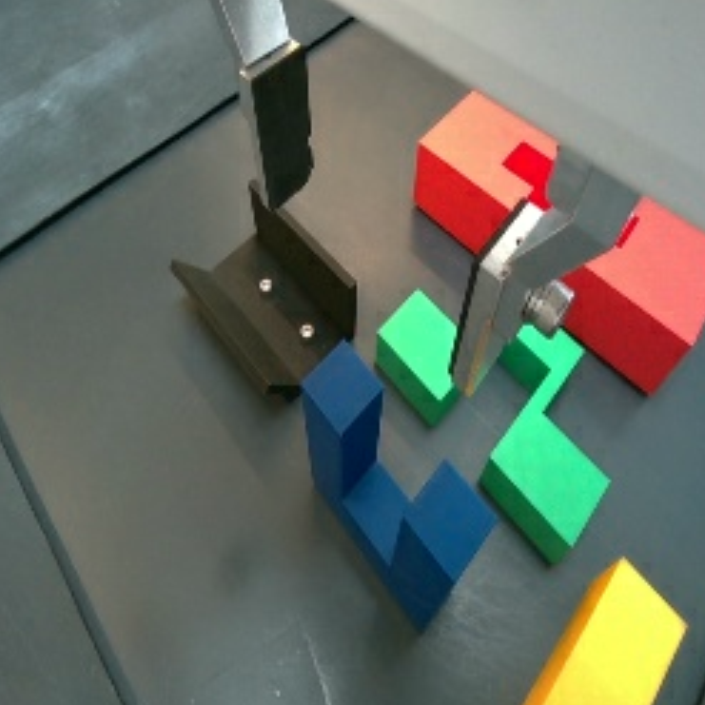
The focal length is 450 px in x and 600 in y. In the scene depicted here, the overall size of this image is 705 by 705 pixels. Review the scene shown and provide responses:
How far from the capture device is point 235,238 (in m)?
0.404

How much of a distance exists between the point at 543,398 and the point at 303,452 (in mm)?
167

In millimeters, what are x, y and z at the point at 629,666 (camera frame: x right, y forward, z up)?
(141, 226, -120)

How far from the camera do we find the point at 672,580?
280 millimetres

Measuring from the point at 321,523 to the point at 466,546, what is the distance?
0.417 ft

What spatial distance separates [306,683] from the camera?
0.253m

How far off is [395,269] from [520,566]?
0.201 m

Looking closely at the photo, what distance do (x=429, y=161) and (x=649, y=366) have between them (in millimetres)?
206

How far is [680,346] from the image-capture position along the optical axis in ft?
0.972

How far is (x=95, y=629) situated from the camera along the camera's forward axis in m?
0.264

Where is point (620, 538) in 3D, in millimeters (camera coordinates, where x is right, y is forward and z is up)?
(176, 291, -91)

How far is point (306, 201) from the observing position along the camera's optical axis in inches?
16.69

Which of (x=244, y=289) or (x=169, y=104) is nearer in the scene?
(x=244, y=289)

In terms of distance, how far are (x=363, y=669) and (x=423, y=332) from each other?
16.9 cm

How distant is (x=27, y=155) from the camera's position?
0.396 meters

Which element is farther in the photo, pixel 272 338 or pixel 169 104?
pixel 169 104

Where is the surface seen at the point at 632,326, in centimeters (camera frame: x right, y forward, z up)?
(19.8, 31.5, 1.4)

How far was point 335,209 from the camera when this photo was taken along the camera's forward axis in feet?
1.378

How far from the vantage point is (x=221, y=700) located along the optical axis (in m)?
0.249

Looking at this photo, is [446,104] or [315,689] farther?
[446,104]

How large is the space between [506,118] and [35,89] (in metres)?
0.425

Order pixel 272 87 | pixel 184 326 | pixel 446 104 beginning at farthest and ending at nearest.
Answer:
pixel 446 104
pixel 184 326
pixel 272 87

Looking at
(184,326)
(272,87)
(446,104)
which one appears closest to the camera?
(272,87)
